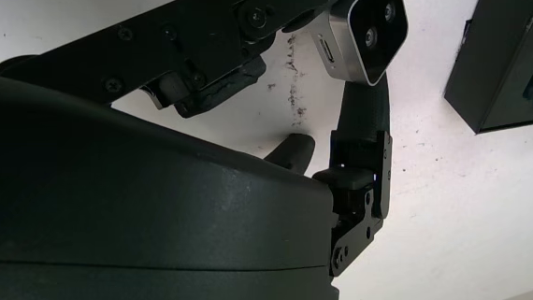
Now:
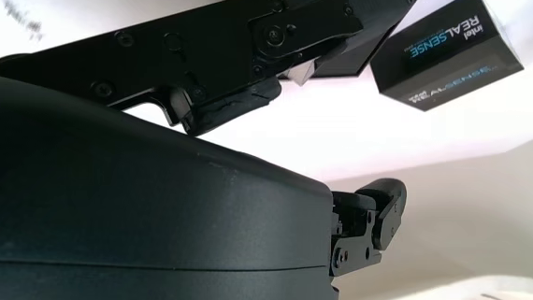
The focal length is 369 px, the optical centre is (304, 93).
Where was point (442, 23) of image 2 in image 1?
out of view
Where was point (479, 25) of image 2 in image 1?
out of view
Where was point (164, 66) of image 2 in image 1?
on the gripper
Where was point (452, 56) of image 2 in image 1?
out of view
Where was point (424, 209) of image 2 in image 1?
out of view
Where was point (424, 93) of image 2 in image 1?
out of view
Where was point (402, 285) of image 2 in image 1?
out of view
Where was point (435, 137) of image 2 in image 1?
out of view
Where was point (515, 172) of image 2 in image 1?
out of view
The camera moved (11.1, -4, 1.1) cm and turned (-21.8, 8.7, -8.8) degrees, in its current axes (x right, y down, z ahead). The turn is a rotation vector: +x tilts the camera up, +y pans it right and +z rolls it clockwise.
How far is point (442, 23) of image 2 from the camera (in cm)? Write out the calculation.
Same point in image 1: out of view, so can't triangulate
Estimated depth ~ 25.9 cm
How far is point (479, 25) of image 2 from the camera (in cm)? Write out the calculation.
Same point in image 1: out of view, so can't triangulate
Estimated depth ~ 24.4 cm
